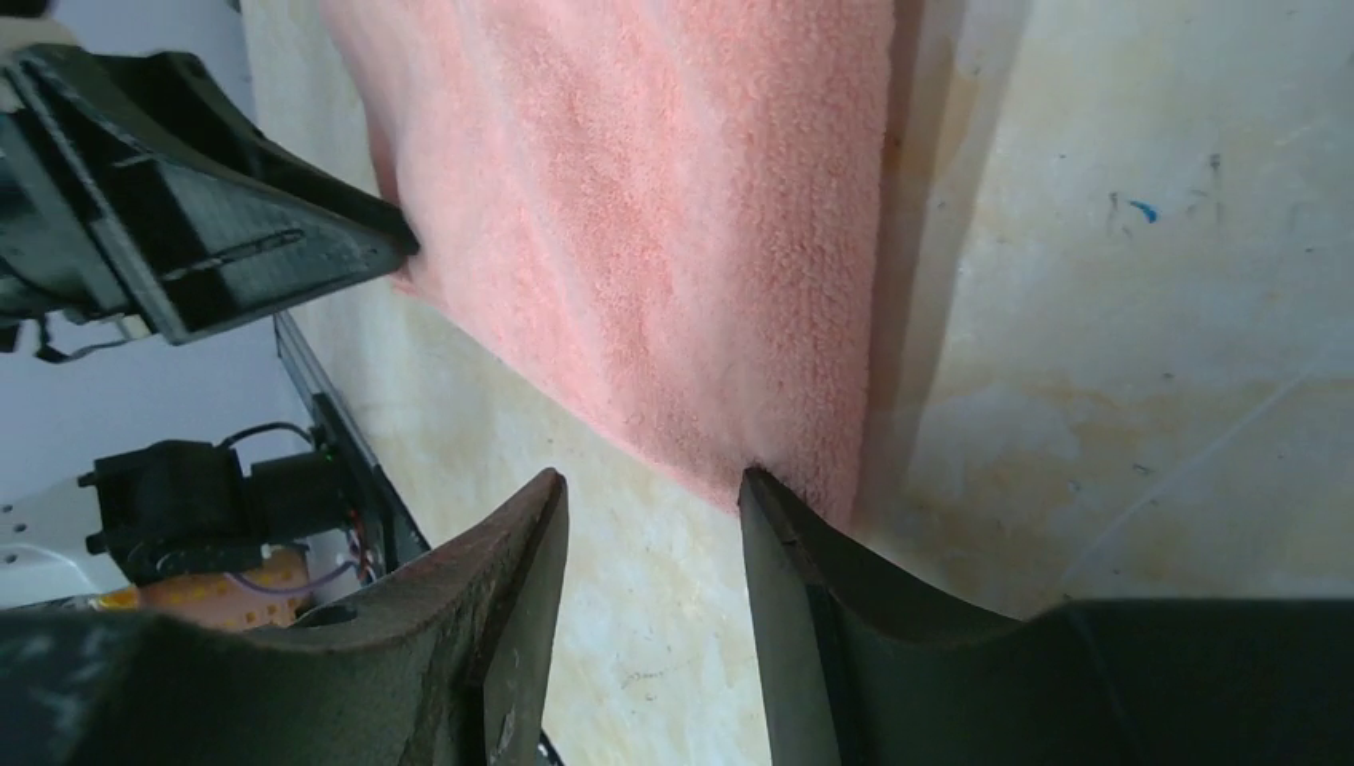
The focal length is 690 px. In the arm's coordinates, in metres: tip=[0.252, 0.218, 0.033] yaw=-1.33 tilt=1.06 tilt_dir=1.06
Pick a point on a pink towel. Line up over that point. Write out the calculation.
Pink towel: at (628, 144)
Spot straight below the gripper: (704, 470)
Gap right in the image ≈ -0.020 m
Gap up in the image ≈ 0.071 m
Image right, in the arm's axes = (cos(yaw), sin(yaw)) = (cos(-1.33), sin(-1.33)) = (0.238, -0.971)
Image up, in the arm's axes = (-sin(yaw), cos(yaw)) = (0.971, 0.238)
Move = gap right · image right + gap up · image up = -0.020 · (0.238, -0.971) + 0.071 · (0.971, 0.238) = (0.064, 0.036) m
New position = tip + move = (0.252, 0.218) + (0.064, 0.036) = (0.316, 0.254) m
Length of the move = √(0.064² + 0.036²) = 0.073 m
Already lined up (within 0.02 m)? 0.073 ≥ 0.02, so no
